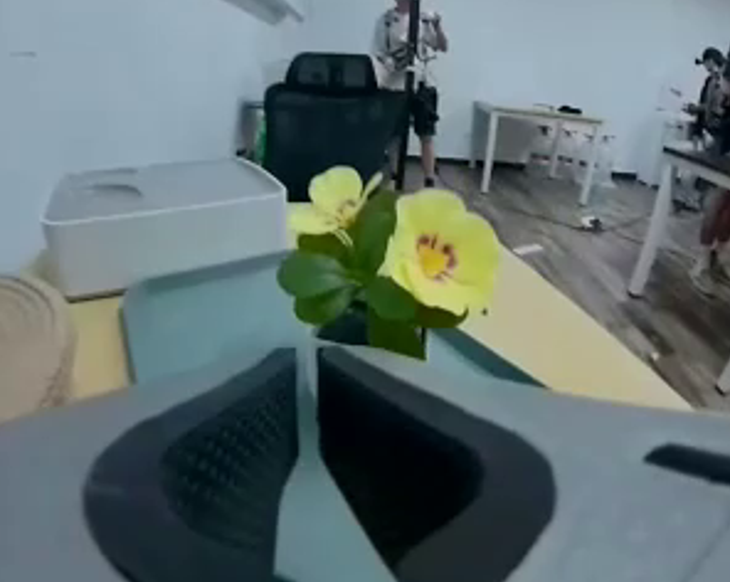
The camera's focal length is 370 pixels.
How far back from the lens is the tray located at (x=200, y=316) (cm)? 30.4
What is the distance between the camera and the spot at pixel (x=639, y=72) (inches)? 139.4
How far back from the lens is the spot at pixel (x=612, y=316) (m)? 1.718
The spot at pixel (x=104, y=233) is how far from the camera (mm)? 280
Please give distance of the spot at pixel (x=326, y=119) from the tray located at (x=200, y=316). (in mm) 1151
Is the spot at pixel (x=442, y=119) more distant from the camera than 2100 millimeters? yes
